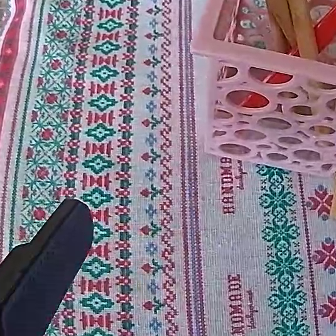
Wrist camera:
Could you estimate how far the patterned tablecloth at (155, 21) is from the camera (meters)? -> around 0.225 meters
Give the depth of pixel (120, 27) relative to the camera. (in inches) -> around 8.9 inches
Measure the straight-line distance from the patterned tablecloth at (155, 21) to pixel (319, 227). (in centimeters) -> around 15.3 centimeters
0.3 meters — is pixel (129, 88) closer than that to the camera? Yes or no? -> yes
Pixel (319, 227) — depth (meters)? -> around 0.184 meters
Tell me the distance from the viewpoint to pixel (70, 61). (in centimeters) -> around 21.7 centimeters
